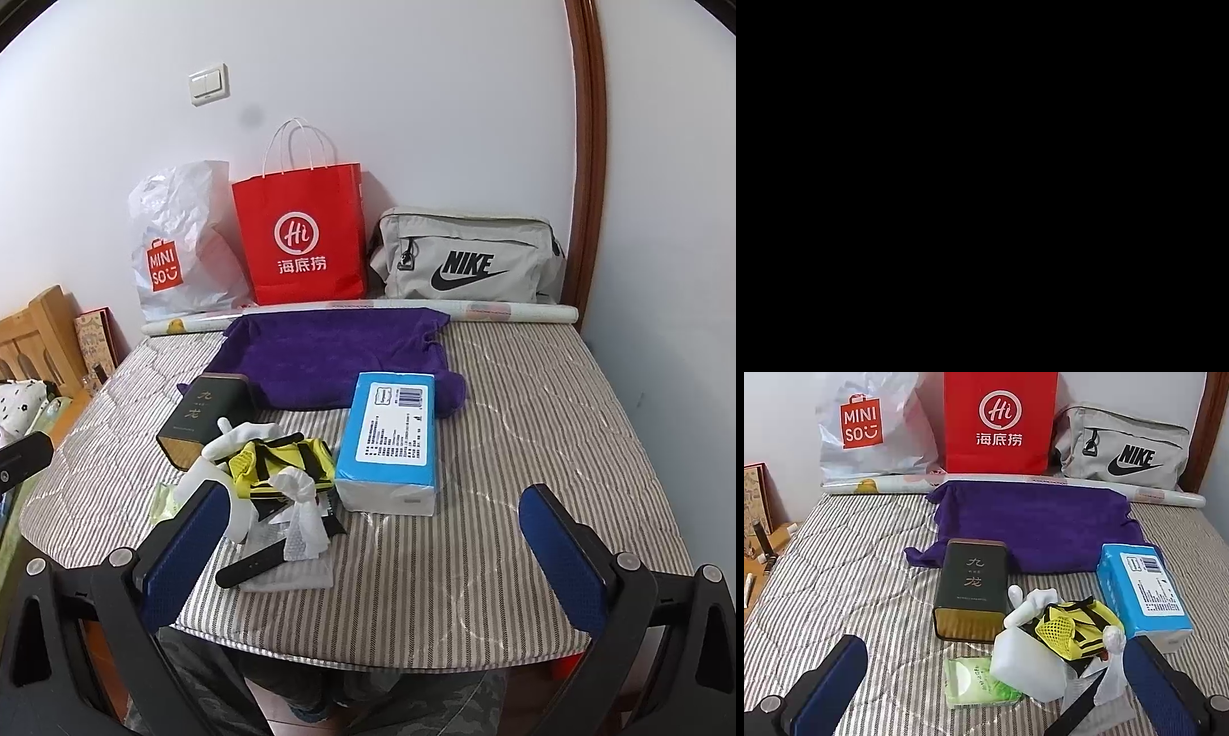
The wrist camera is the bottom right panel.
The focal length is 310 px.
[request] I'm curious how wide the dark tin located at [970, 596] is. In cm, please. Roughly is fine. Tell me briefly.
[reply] Approximately 8 centimetres.
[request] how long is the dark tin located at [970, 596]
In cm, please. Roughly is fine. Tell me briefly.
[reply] Maybe 13 centimetres.
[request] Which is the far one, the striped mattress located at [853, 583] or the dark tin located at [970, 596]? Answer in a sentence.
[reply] The striped mattress is the more distant one.
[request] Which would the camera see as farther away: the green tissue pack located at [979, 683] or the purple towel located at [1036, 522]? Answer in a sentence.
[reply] The purple towel is more distant.
